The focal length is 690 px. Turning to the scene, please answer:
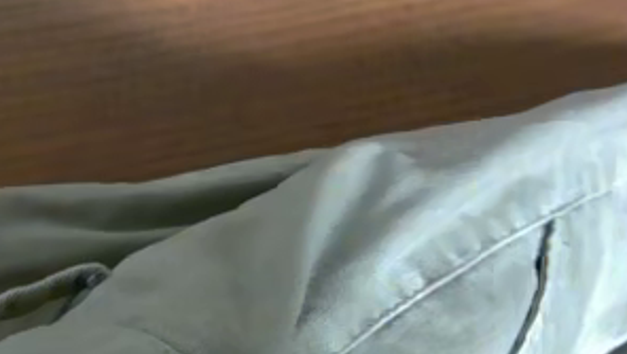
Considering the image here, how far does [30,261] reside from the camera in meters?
0.234

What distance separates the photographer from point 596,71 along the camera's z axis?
36.4cm

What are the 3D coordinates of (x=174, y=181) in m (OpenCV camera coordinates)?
(-0.055, 0.002, 0.267)

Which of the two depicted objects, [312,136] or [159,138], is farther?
[312,136]

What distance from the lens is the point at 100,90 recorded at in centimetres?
27.2

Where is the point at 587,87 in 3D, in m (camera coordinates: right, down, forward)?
(0.131, -0.042, 0.360)

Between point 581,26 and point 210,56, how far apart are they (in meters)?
0.192

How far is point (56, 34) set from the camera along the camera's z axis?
271 millimetres

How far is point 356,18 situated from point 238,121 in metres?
0.078

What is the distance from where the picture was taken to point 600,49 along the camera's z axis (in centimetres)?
36.9

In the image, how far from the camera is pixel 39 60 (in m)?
0.266

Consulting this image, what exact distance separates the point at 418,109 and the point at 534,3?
0.091 meters

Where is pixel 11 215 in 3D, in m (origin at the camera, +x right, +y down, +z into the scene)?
(-0.111, 0.014, 0.240)

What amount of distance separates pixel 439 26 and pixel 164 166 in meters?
0.150

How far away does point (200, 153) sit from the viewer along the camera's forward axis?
27.9 cm

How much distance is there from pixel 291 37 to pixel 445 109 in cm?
7.8

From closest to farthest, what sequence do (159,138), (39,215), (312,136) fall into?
(39,215), (159,138), (312,136)

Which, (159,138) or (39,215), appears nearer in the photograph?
(39,215)

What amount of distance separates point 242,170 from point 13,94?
3.73 inches

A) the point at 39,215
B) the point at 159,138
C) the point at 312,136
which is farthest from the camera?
the point at 312,136

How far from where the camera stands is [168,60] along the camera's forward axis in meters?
0.285

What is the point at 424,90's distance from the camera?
0.326 meters

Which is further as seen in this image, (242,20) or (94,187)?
(242,20)
